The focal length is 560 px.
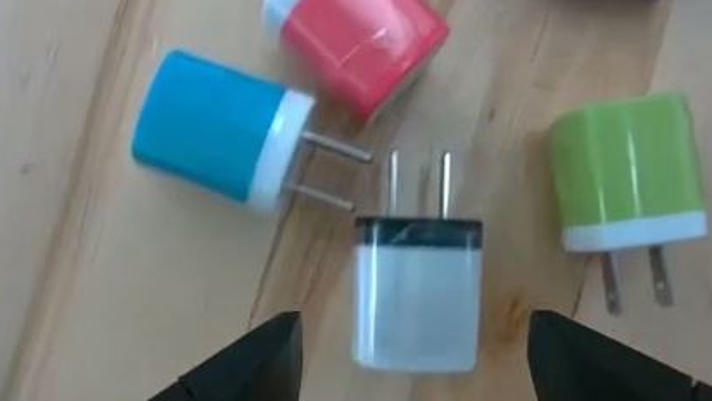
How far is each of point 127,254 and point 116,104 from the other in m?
0.04

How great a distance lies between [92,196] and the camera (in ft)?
0.47

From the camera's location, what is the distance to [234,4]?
0.486ft

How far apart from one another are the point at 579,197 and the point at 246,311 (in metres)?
0.09

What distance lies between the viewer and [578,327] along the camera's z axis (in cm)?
9.5

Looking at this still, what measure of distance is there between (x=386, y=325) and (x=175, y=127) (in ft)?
0.20

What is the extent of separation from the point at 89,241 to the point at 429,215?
0.290 feet

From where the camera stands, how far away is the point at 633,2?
154 mm

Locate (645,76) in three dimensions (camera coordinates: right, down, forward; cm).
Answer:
(7.9, -3.4, 15.2)

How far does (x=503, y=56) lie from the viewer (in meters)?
0.15

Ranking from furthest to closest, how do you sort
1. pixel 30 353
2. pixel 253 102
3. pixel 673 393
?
pixel 30 353, pixel 253 102, pixel 673 393

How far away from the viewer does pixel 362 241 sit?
122 millimetres

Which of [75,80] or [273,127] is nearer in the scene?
[273,127]

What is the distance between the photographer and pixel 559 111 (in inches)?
5.94

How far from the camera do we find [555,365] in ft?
0.30

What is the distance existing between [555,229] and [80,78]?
130 millimetres

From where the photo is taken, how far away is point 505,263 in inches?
5.80

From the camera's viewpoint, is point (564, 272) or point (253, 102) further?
point (564, 272)

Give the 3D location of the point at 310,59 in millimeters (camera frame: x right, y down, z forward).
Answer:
(-10, -31, 128)

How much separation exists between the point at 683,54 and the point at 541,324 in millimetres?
99

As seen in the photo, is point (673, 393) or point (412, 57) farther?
point (412, 57)

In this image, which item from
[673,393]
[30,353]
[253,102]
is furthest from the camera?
[30,353]

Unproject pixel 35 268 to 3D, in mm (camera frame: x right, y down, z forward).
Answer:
(-82, 18, 143)
